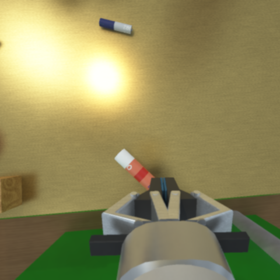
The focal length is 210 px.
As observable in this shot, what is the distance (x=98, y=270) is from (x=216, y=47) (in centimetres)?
68.7

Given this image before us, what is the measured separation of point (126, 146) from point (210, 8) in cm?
22.6

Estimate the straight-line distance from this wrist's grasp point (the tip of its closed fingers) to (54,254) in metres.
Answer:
0.805

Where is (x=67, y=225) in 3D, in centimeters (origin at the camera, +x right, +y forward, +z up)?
(-35.1, 103.7, -41.5)

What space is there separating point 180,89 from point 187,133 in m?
0.060

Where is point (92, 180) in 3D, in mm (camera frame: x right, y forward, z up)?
(-63, 280, -54)

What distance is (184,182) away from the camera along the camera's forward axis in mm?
274

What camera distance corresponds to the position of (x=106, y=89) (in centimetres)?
28.7

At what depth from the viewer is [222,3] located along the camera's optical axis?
286 millimetres

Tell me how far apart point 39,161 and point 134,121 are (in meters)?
0.138

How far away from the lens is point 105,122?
28.4cm

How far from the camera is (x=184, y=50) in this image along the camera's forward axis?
285 millimetres

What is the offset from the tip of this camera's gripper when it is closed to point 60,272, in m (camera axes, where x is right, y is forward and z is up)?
(-0.268, 0.493, -0.372)

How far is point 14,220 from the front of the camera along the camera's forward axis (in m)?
1.052

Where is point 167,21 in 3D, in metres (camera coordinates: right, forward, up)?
(0.039, 0.288, 0.164)

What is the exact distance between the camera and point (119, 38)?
290 mm

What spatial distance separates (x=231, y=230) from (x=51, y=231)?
0.836m

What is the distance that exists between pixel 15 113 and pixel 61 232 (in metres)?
0.915

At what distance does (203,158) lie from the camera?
27.5 centimetres

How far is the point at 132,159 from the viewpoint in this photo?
264 mm

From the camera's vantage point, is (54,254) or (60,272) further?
(54,254)
